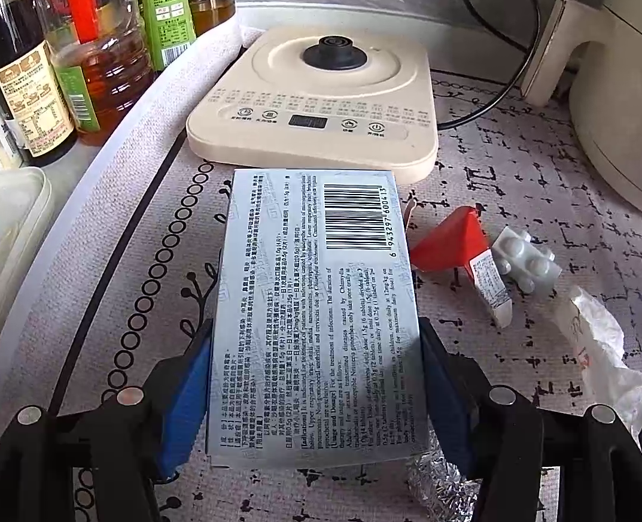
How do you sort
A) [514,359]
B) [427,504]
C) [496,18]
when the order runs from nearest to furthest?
1. [427,504]
2. [514,359]
3. [496,18]

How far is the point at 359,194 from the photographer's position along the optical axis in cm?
13.4

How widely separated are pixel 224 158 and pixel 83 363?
150 millimetres

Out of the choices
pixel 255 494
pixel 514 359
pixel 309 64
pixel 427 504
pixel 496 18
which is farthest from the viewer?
pixel 496 18

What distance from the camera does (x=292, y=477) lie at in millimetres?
135

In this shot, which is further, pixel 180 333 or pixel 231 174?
pixel 231 174

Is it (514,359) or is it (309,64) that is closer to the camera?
(514,359)

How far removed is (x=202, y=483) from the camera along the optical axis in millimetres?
130

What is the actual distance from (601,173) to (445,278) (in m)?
0.196

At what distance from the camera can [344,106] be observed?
0.242 meters

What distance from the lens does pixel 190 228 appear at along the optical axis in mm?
210

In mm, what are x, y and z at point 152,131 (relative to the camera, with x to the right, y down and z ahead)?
(-126, -95, 243)

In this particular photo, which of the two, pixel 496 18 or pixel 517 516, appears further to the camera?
pixel 496 18

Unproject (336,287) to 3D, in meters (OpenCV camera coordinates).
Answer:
(0.005, 0.008, 0.116)

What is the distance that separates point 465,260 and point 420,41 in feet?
0.957

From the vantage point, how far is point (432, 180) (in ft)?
0.789

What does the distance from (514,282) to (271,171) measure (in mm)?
151

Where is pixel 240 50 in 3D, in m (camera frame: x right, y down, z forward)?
(-0.087, -0.224, 0.342)

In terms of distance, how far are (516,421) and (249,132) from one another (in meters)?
0.212

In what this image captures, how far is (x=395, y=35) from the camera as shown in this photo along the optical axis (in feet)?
1.081

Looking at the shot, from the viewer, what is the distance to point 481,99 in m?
0.316

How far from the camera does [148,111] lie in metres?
0.236

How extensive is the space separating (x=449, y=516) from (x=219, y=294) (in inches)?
4.36
